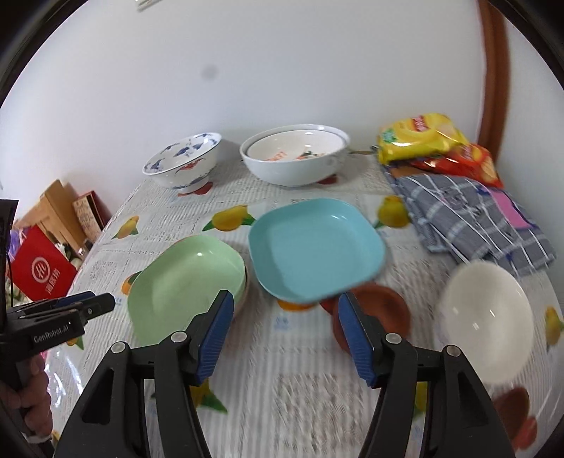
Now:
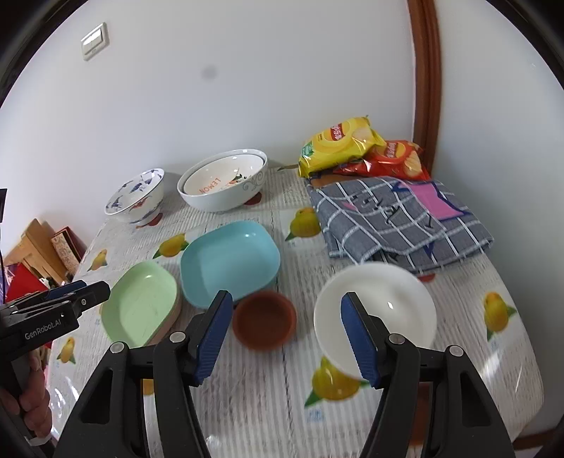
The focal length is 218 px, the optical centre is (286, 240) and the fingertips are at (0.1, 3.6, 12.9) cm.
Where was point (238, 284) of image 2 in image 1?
[326, 273]
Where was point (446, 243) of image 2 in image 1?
[521, 252]
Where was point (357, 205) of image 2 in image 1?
[449, 201]
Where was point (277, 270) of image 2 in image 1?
[380, 260]
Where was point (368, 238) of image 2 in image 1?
[477, 235]
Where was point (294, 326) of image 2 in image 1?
[409, 326]
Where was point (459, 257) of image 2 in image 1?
[531, 267]
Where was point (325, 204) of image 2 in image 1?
[423, 194]
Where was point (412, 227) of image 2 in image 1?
[496, 232]
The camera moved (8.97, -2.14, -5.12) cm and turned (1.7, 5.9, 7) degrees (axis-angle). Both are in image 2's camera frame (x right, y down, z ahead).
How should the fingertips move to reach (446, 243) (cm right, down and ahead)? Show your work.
Match in image 1: (521, 252)
Lens distortion: too large to triangulate
Depth ≈ 25.6 cm
Right of the camera ≈ 23.3 cm
Down from the camera ≈ 0.5 cm
Offset = (right, down, depth) - fingertips = (23.3, 0.5, 25.6) - (0.1, 3.6, 12.9) = (23.2, -3.1, 12.7) cm
Between the fingers? no
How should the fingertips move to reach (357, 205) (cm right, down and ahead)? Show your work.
Match in image 1: (449, 201)
Lens distortion: too large to triangulate
Depth ≈ 32.2 cm
Right of the camera ≈ 11.1 cm
Down from the camera ≈ -5.3 cm
Offset = (right, down, depth) - fingertips = (11.1, -5.3, 32.2) - (0.1, 3.6, 12.9) = (11.0, -8.9, 19.3) cm
Between the fingers? no
